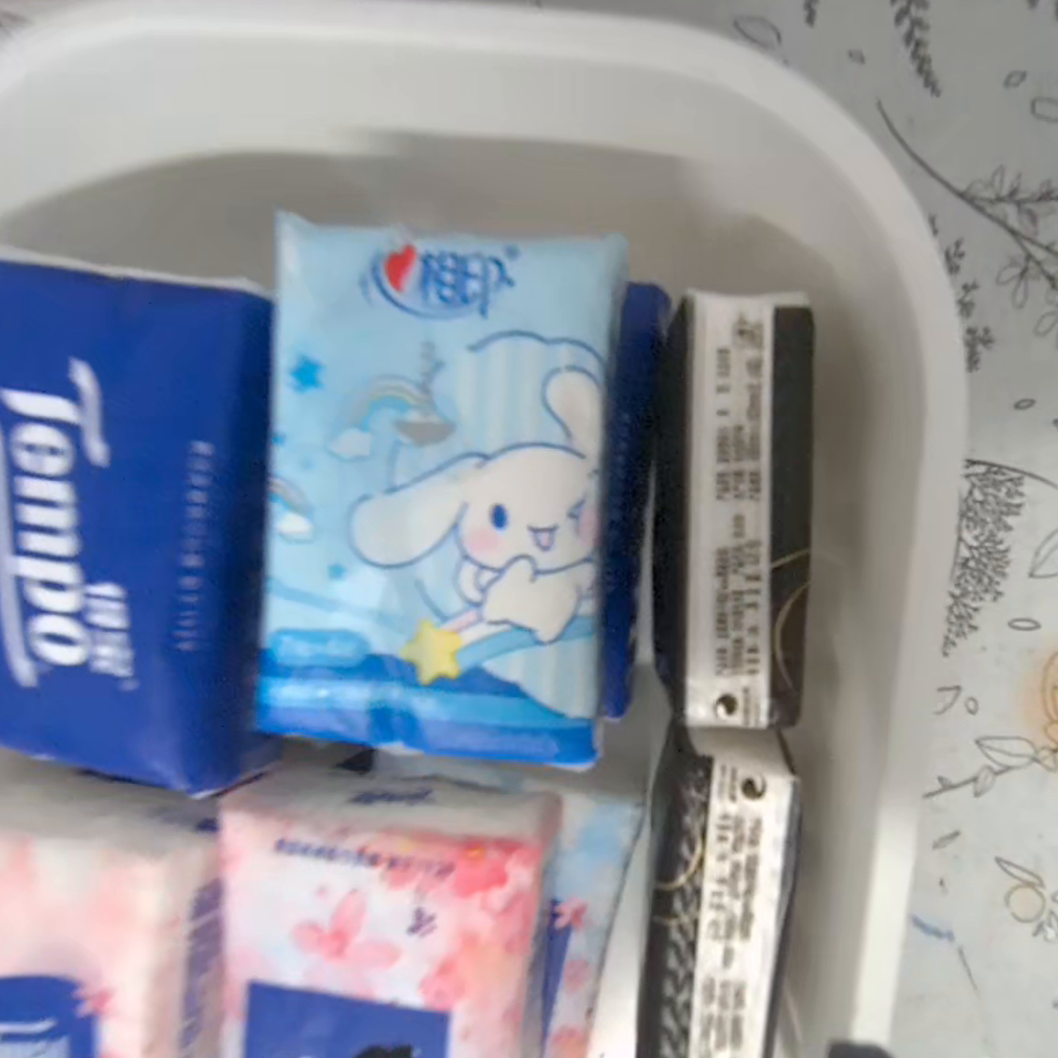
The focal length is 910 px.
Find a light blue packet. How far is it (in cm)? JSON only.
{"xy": [445, 338], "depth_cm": 12.7}
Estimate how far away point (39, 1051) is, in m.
0.142
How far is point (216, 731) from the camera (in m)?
0.139
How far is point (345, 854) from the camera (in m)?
0.138
